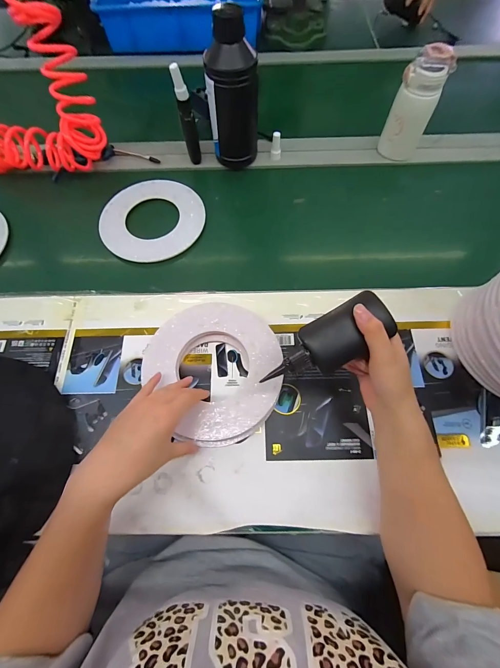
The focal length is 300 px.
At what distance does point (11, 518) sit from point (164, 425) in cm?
22.2

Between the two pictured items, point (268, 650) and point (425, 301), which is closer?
point (268, 650)

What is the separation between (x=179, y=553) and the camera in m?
0.433

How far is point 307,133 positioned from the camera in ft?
4.442

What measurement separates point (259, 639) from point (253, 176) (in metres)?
0.723

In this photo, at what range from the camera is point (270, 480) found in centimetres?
38.5

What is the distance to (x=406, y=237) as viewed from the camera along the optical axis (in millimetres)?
643

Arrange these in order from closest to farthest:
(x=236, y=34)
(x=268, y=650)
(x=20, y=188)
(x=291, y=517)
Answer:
(x=268, y=650) < (x=291, y=517) < (x=236, y=34) < (x=20, y=188)

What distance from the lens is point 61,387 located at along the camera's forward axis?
0.437m

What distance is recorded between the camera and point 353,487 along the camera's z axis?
1.224 ft

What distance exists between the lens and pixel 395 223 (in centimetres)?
64.6

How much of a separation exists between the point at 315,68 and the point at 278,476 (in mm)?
1432

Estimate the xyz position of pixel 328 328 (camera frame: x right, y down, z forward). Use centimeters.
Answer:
(8.0, -0.6, 30.4)

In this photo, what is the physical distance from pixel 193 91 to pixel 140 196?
0.820 ft

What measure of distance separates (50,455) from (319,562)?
0.412 meters

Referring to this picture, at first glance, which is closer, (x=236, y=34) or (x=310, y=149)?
(x=236, y=34)

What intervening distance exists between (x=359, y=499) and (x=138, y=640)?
265 millimetres

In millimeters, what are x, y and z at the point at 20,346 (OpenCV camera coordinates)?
(-360, 20, 464)

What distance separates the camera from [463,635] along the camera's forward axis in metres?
0.259

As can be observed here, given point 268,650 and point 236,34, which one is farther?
point 236,34

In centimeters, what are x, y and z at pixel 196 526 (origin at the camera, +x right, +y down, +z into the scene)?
(-6.5, 23.6, 36.4)

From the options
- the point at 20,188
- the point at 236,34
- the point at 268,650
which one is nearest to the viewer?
the point at 268,650

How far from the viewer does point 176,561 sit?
1.371 feet
